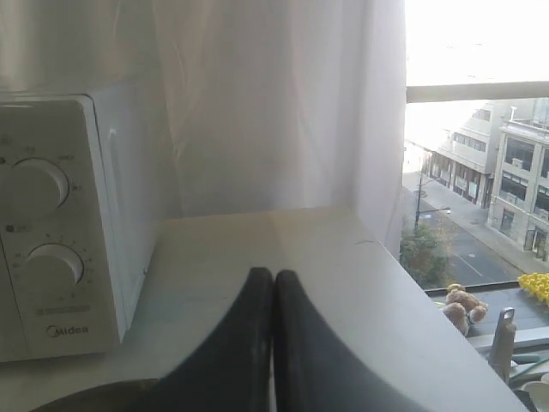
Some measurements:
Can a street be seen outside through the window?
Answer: Yes, a street with buildings is visible outside.
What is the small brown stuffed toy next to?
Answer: The window
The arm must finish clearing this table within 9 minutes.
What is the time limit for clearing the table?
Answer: 9 minutes
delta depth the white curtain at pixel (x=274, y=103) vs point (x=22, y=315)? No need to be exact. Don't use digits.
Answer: four hundred twelve millimetres
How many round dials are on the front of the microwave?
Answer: Two dials
